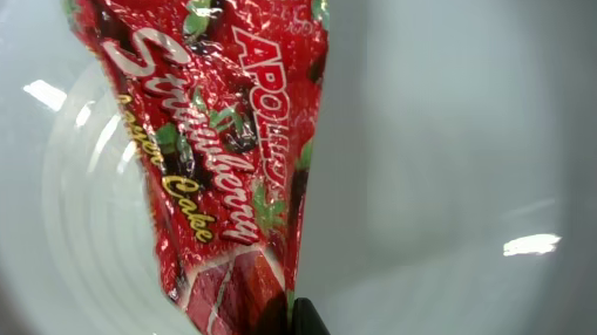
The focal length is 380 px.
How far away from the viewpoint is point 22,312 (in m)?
0.106

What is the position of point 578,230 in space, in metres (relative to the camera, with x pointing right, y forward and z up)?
(0.061, 0.083, -0.014)

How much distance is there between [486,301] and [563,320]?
0.65 inches

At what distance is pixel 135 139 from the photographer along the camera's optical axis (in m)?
0.083

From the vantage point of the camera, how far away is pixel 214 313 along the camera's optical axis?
0.095m

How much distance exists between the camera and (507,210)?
0.287 ft

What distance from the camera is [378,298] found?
0.100 m

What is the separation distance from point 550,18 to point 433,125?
2.8 cm

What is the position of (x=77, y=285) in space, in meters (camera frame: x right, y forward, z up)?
(-0.063, 0.105, -0.034)

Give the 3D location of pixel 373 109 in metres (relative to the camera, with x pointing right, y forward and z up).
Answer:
(0.016, 0.084, 0.013)

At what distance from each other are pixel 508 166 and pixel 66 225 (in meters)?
0.111

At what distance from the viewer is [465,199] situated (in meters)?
0.088

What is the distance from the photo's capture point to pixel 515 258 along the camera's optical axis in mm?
91

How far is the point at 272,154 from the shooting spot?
81 mm

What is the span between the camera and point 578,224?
8.3 centimetres

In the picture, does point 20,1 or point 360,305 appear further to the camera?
point 360,305

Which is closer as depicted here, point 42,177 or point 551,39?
point 551,39

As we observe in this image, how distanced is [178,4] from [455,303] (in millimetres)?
95

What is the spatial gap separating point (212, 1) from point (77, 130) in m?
0.048
